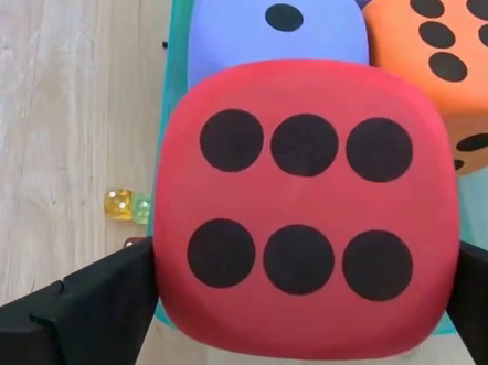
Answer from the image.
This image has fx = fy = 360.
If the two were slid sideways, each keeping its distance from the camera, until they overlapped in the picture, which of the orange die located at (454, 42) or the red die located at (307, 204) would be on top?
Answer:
the red die
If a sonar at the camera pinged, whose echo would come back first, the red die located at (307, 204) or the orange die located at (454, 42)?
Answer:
the red die
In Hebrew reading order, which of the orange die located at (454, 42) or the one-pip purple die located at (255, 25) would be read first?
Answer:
the orange die
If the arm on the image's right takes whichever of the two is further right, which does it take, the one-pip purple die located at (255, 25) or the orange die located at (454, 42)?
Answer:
the orange die
